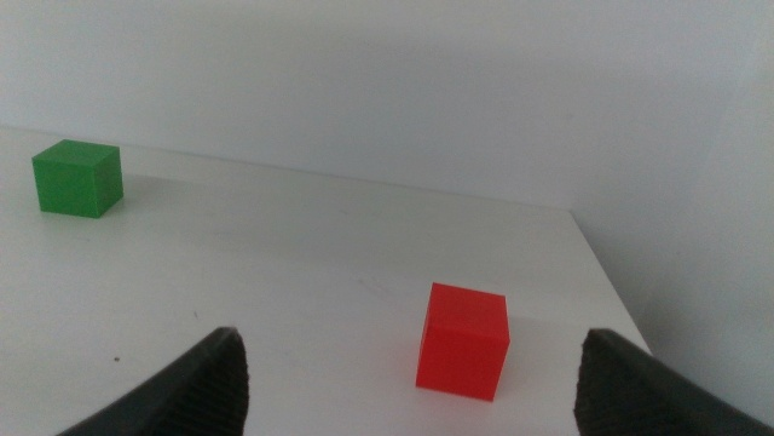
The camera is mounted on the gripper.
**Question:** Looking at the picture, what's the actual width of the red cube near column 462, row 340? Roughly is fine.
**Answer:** ~5 cm

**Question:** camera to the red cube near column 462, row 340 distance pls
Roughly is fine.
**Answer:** ~33 cm

